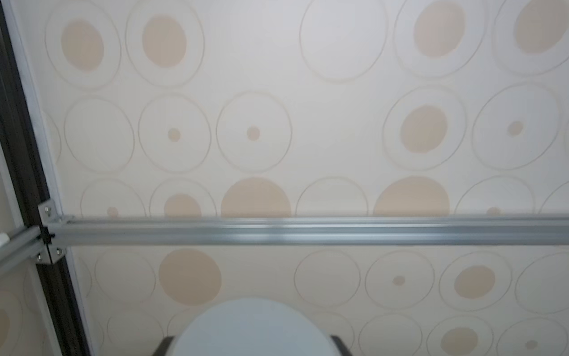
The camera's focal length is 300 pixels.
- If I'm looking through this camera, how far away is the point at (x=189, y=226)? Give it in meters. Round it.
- 0.42 m
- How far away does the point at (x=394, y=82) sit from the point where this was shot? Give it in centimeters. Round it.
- 40 cm
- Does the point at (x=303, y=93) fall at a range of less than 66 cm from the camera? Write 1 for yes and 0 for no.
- 1
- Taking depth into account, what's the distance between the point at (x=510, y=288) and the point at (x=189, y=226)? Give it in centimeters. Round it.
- 50 cm
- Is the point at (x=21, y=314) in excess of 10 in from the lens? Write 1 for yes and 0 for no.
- 1
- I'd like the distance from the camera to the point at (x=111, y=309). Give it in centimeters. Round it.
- 50 cm
